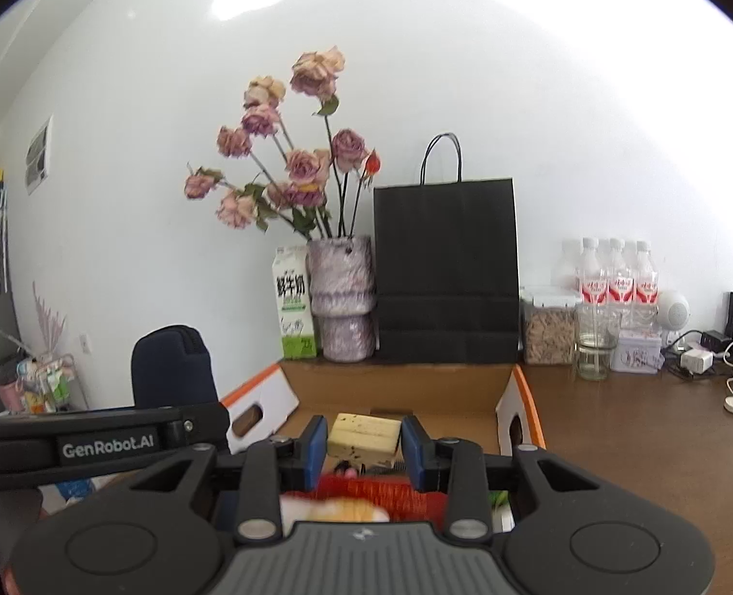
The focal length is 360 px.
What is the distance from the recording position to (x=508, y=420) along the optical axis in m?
0.37

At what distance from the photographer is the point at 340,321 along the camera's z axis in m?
0.71

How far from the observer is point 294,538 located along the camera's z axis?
49 millimetres

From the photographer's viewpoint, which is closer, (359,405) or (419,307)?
(359,405)

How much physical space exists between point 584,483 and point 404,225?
1.982ft

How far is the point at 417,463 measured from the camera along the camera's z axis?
0.09 m

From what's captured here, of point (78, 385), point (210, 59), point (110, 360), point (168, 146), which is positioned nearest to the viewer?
point (210, 59)

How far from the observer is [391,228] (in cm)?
64.9

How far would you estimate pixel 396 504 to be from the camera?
0.23 meters

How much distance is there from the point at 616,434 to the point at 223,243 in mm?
932

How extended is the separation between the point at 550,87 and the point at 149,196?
44.18 inches

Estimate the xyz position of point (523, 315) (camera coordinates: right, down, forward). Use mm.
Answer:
(280, 26, 599)

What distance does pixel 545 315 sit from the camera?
0.57 metres

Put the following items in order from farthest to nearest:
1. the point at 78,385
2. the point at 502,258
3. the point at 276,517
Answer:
the point at 78,385, the point at 502,258, the point at 276,517

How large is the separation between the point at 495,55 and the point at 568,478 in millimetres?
810

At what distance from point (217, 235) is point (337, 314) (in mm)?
445

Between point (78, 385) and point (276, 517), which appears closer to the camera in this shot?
point (276, 517)

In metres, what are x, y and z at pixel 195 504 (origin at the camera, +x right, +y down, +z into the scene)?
(-0.036, 0.042, 0.059)

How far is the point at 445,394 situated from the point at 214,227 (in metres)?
0.75

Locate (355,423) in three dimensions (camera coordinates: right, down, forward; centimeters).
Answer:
(-0.4, 5.0, 13.9)

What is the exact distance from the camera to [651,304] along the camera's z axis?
0.55 meters

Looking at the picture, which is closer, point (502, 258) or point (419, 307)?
point (502, 258)

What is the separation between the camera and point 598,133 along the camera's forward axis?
57.0 cm
